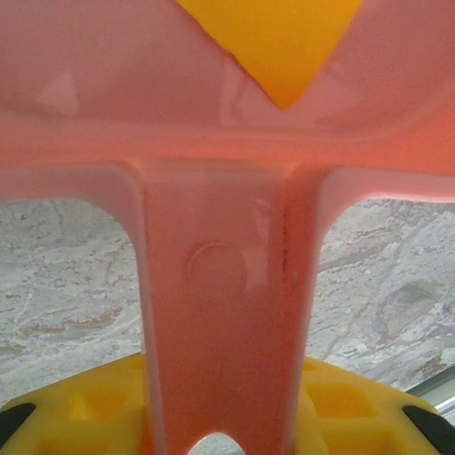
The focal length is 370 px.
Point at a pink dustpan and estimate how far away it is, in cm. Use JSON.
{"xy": [111, 104], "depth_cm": 8.2}
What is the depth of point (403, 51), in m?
0.08
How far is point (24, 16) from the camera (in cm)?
7.4
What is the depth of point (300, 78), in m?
0.08
